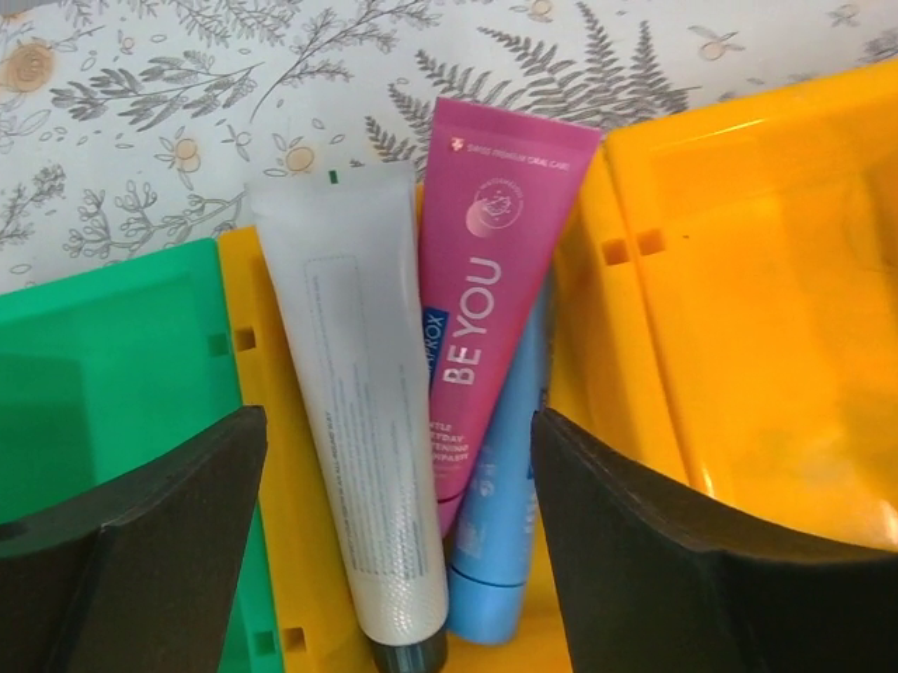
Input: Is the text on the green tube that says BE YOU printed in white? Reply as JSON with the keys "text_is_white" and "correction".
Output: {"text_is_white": true, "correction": "The tube that says BE YOU is pink, not green."}
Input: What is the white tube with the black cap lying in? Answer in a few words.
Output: In a yellow bin.
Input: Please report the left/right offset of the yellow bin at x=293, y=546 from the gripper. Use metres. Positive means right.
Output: -0.031
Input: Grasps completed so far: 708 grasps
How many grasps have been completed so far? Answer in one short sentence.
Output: 708 grasps have been completed so far.
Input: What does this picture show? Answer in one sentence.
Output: A gripper's two dark fingers reach over three tubes in a yellow bin, with a green bin on the left, another yellow bin on the right and a plant-patterned cloth behind.
